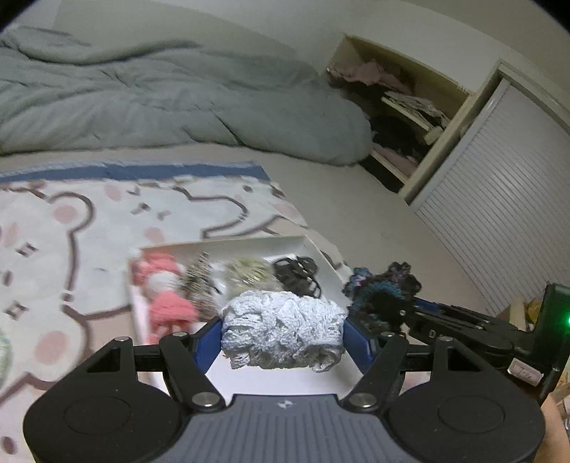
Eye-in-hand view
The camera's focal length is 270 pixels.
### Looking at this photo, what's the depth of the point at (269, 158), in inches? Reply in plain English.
The point at (269, 158) lies at roughly 32.0 inches from the camera.

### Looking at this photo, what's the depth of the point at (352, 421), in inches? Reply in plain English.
The point at (352, 421) lies at roughly 2.1 inches from the camera.

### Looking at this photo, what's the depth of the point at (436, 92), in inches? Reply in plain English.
The point at (436, 92) lies at roughly 42.3 inches from the camera.

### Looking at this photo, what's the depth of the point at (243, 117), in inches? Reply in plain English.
The point at (243, 117) lies at roughly 28.8 inches from the camera.

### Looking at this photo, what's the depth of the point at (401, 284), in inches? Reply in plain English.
The point at (401, 284) lies at roughly 9.2 inches from the camera.

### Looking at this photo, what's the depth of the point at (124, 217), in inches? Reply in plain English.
The point at (124, 217) lies at roughly 15.2 inches from the camera.

